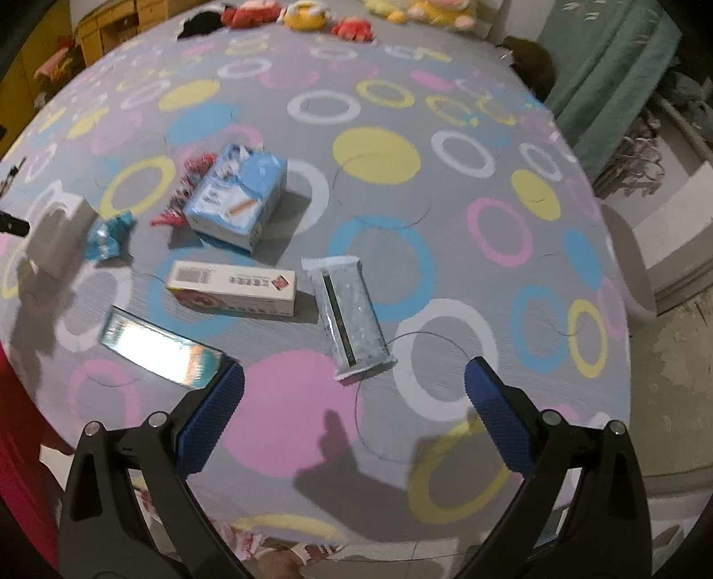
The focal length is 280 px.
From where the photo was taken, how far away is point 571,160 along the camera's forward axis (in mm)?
454

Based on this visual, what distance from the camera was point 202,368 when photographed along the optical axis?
166 mm

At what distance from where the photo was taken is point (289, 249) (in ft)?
0.79

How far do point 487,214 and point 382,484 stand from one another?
1.026 feet

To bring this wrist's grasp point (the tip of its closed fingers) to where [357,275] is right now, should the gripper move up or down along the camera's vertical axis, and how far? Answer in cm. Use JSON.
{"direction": "up", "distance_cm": 4.6}

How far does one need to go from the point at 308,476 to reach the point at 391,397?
0.09 metres

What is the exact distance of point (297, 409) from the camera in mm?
185

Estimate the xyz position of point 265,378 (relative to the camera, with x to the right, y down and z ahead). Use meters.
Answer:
(-0.068, 0.069, 0.190)

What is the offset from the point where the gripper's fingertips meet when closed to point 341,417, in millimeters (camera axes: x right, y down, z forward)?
(-13, 62, 60)

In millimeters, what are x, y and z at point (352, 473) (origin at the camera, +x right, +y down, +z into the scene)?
(-4, 141, 172)

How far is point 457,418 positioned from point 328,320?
0.454 feet

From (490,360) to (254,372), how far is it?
0.21 metres

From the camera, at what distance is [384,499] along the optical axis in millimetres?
166

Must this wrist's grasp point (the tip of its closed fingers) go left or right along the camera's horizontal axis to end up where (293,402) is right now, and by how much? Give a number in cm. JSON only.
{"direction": "left", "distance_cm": 4.8}

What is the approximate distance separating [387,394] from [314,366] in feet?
0.20

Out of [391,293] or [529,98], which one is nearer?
[391,293]

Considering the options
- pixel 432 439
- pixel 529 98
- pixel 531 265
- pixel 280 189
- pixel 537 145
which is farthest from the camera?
pixel 529 98

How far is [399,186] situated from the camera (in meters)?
0.29

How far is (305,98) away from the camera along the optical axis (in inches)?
13.60

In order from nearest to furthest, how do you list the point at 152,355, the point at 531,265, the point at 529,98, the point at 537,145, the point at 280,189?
the point at 152,355
the point at 280,189
the point at 531,265
the point at 537,145
the point at 529,98

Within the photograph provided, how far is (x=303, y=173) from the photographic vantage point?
0.918 feet

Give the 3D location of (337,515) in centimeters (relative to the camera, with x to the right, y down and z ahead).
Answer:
(-1.5, 17.5, 15.5)

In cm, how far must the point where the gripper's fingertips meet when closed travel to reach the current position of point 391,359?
9.3

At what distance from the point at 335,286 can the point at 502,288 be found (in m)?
0.18

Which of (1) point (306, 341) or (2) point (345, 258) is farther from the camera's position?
(2) point (345, 258)

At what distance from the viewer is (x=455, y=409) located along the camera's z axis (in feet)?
0.68

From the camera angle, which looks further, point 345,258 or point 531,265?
point 531,265
